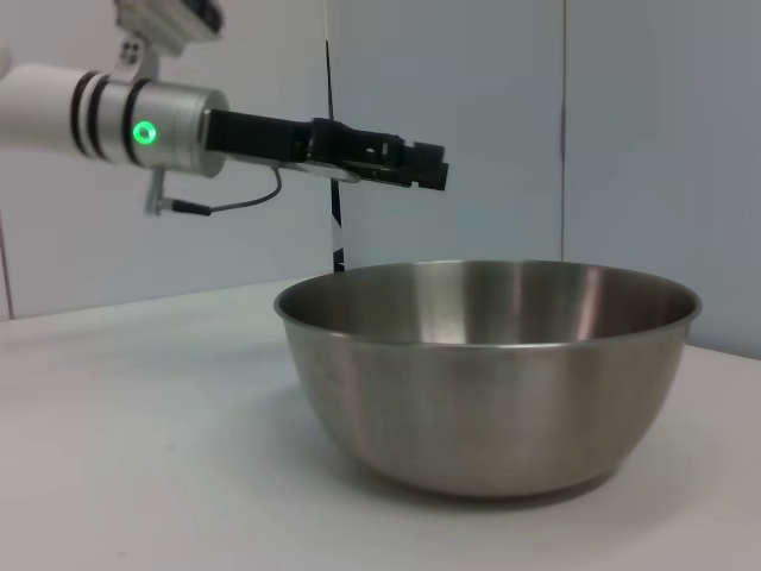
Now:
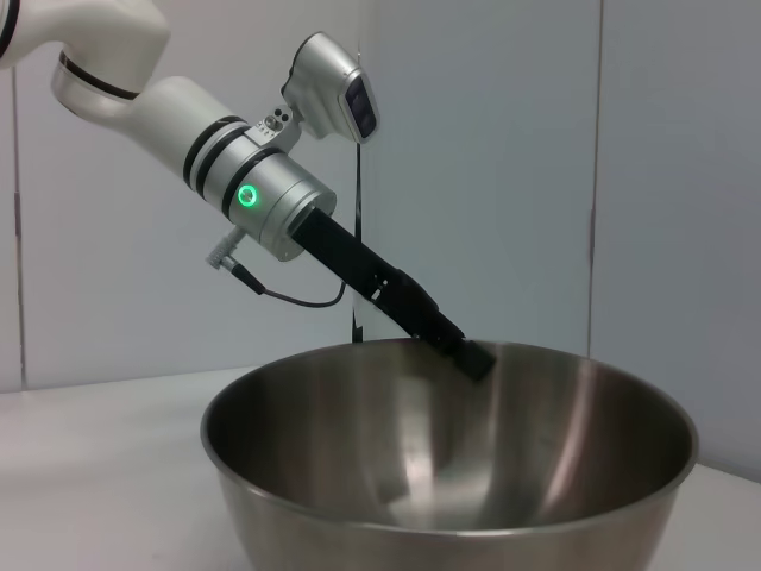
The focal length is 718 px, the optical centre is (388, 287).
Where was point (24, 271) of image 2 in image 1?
[0, 210]
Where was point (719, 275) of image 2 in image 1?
[691, 170]
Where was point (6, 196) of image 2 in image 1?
out of view
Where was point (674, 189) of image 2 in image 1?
[646, 89]
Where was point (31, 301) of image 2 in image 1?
[10, 240]
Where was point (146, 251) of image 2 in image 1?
[122, 184]
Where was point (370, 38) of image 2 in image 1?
out of view
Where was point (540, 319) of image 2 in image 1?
[518, 228]
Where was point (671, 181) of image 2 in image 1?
[642, 80]
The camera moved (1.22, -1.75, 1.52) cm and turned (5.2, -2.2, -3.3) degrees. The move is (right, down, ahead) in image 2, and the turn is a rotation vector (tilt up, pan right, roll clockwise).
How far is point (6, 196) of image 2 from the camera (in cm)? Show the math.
Same point in image 1: out of view, so can't triangulate
Depth ≈ 79.9 cm
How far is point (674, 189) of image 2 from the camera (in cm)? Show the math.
Same point in image 1: (646, 89)
Lens distortion: small
Corrected for the turn = (646, 89) rotated by (-5.2, 2.2, 3.3) degrees = (681, 171)
Disparity in y = 171 - 189 = -18 px
Pixels from centre = 171 - 287 = -116 px
Depth = (focal length × move down - pixels from centre × move ahead) / disparity = (718 × (-1.75) - (-116) × 1.52) / (-18) = (-1256.5 - (-176.32)) / (-18) = -1080.18 / (-18) = 60.0 cm
